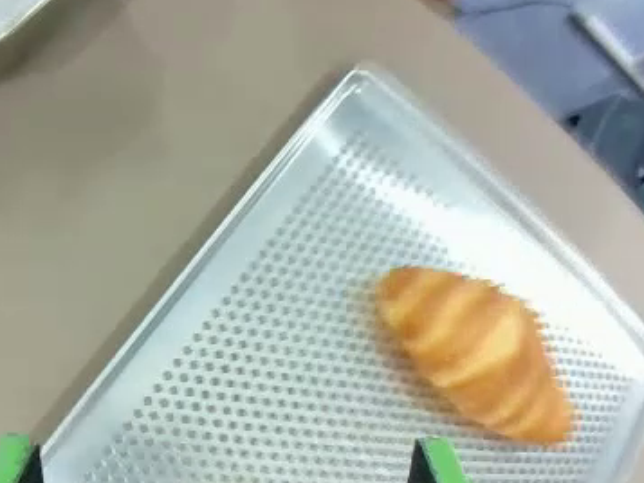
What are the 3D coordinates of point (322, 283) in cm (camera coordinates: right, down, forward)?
(0.0, 2.3, 35.4)

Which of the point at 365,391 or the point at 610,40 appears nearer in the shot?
the point at 365,391

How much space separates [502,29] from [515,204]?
4.554 ft

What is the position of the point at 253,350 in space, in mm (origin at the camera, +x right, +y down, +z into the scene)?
(-35, 57, 334)

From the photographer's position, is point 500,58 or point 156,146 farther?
point 500,58

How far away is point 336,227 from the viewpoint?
363 mm

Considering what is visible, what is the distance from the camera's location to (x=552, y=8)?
5.645 ft

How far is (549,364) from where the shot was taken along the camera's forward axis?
34.3cm

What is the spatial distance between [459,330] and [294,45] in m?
0.19

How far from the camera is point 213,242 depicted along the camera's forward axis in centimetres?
33.0

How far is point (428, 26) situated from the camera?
0.42 m

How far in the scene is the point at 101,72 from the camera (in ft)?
1.11

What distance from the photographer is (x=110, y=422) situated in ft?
0.99

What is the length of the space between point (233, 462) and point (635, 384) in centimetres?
28.3

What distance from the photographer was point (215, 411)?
0.32 meters

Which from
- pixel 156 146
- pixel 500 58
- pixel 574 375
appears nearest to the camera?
pixel 156 146

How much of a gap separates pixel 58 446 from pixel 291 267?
153mm
